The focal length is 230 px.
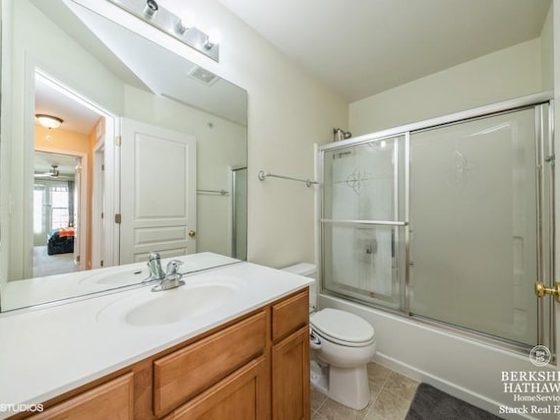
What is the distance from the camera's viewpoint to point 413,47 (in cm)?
182

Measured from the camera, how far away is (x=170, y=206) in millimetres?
1241

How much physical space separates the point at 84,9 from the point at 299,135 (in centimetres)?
151

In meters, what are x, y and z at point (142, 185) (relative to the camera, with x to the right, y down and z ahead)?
(-0.70, -0.12, 1.12)

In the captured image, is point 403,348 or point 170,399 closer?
point 170,399

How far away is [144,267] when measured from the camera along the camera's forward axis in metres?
1.12

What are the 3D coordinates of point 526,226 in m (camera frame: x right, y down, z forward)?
(1.47, 0.10, 1.41)

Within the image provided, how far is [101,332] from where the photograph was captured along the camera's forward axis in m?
0.67

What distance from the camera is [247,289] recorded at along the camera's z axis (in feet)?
3.44

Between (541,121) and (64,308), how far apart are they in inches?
98.1

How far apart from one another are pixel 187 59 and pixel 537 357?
259 cm

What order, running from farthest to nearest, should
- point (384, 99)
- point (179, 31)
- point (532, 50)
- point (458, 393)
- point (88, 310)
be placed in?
1. point (384, 99)
2. point (532, 50)
3. point (458, 393)
4. point (179, 31)
5. point (88, 310)

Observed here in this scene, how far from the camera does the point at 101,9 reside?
1.00 metres

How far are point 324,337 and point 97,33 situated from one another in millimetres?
1963

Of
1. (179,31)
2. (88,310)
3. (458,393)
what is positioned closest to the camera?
(88,310)

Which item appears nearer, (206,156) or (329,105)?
(206,156)

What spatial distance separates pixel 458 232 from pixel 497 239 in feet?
0.66

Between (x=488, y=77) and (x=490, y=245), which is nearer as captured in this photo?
(x=490, y=245)

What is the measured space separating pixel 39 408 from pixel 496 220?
7.16ft

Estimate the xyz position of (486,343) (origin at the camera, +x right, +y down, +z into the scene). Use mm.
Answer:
(1266, 825, 1448)

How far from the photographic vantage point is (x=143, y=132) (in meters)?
1.13

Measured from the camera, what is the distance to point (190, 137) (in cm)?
133

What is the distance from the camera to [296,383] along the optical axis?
3.55 feet
